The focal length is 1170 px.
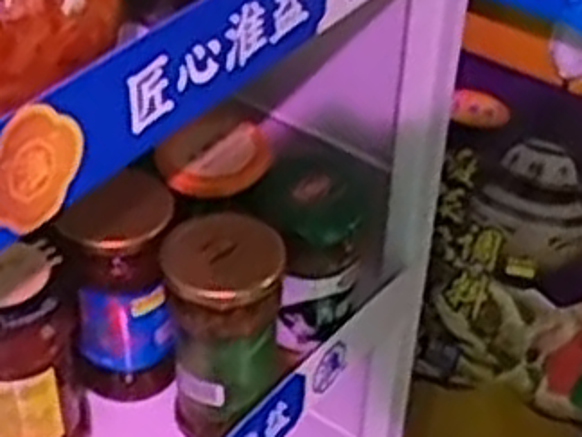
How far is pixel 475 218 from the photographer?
33.59 inches

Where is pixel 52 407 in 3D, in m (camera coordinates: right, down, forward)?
(-0.128, 0.102, 0.638)

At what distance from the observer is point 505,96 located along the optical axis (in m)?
0.815

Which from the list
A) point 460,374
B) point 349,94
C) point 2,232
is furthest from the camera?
point 460,374

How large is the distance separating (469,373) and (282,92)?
286 millimetres

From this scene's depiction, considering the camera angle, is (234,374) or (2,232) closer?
(2,232)

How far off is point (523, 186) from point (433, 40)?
212 millimetres

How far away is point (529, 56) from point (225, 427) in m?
0.331

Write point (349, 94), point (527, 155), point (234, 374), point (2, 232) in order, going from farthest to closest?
1. point (527, 155)
2. point (349, 94)
3. point (234, 374)
4. point (2, 232)

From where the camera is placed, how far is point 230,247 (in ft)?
2.025

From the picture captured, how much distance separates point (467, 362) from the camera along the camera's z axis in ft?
2.942

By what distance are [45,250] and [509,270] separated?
37.7 cm

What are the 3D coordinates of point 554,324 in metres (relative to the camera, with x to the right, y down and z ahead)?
(0.196, 0.079, 0.858)

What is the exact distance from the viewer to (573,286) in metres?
0.844

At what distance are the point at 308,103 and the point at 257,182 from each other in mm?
97

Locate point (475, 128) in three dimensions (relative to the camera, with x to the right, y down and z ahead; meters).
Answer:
(0.131, -0.064, 0.833)

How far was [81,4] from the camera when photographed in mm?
439

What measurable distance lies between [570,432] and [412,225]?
30.8 centimetres

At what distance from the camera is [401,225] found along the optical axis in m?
0.743

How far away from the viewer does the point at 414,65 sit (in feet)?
2.201

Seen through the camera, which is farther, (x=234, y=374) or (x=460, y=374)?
(x=460, y=374)

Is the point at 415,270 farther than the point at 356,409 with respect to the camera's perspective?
No

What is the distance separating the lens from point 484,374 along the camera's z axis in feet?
2.934
